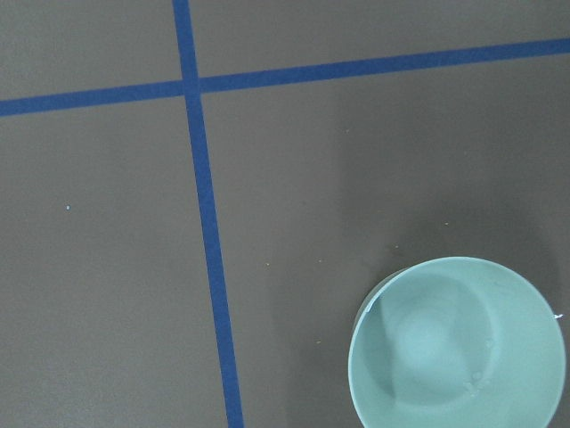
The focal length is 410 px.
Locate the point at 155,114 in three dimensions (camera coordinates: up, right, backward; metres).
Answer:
(0.064, -0.082, -0.262)

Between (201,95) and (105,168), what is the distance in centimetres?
7.6

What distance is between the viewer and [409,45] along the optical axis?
0.876ft

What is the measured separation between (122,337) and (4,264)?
0.09 m

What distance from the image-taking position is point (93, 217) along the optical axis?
26.2cm

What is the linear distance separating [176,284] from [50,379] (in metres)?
0.10

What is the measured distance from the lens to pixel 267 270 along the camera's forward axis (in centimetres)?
26.7

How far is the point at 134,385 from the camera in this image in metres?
0.27

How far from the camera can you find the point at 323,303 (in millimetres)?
269

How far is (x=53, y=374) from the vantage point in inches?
10.39

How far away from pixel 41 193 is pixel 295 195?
16.1cm

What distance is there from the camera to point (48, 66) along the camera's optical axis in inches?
10.20

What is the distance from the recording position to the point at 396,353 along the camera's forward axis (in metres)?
0.27

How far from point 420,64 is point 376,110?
41mm

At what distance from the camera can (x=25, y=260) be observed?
0.26 m

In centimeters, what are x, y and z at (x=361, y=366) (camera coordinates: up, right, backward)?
(-9.7, 4.9, -26.6)

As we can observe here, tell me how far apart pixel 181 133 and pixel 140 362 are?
149 millimetres

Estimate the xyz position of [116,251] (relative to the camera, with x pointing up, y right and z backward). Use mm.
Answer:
(-23, -108, -263)
